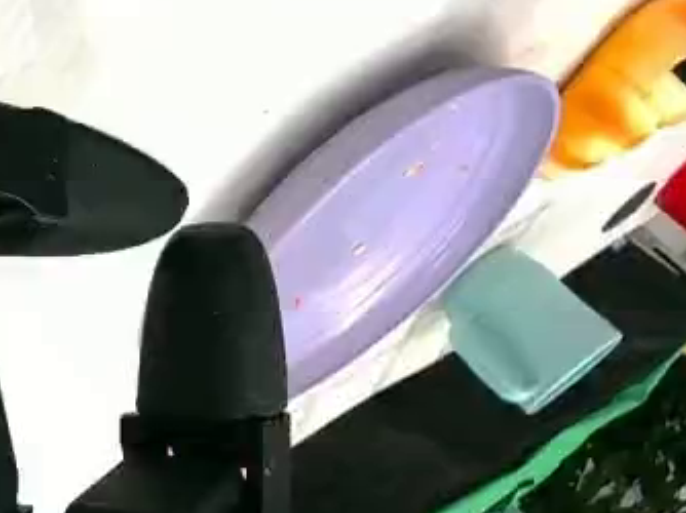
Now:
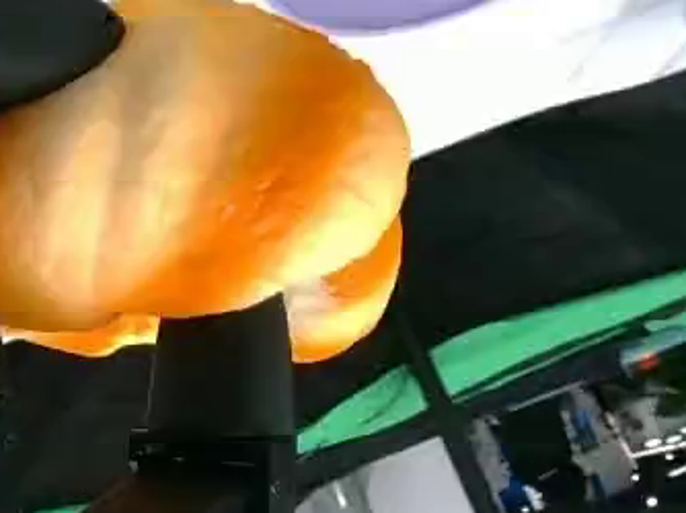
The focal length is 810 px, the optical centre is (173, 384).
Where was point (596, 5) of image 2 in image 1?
[390, 336]
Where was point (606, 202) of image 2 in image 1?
[427, 434]
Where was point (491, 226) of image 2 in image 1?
[344, 471]
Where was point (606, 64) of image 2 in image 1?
[405, 361]
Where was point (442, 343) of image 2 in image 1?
out of view
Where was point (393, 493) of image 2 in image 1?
out of view
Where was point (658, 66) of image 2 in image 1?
[439, 352]
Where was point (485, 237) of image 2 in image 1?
[341, 480]
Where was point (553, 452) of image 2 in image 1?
out of view
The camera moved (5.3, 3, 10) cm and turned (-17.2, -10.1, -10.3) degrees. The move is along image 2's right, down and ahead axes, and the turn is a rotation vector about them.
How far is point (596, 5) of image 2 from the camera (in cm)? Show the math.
Match in image 1: (390, 336)
Lens distortion: too large to triangulate
Depth by eye ≈ 38.9 cm
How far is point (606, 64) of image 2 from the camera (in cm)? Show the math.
Match in image 1: (405, 361)
Lens distortion: too large to triangulate
Depth by eye ≈ 47.0 cm
